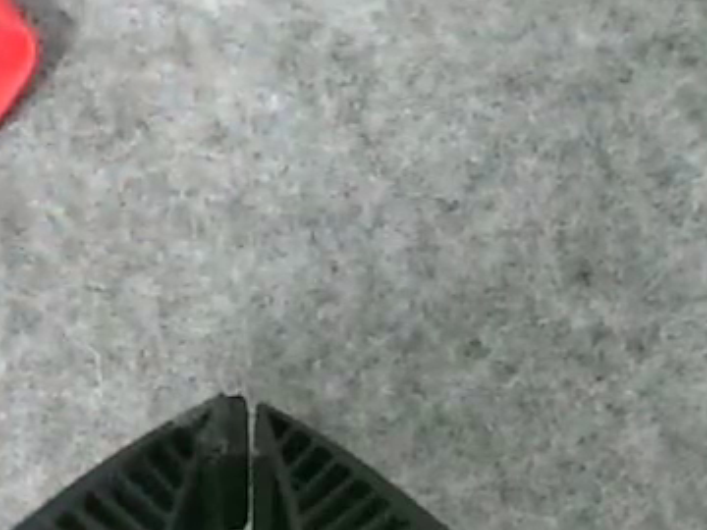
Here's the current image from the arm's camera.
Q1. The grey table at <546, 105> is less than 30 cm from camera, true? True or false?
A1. True.

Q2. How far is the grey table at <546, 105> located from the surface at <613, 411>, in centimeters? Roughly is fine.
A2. About 5 cm.

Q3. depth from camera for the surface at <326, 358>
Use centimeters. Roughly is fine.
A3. About 14 cm.

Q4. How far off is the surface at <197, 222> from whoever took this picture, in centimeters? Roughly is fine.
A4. About 14 cm.

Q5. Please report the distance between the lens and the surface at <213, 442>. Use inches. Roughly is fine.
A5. About 5 in.

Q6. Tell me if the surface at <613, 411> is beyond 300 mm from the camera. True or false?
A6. False.

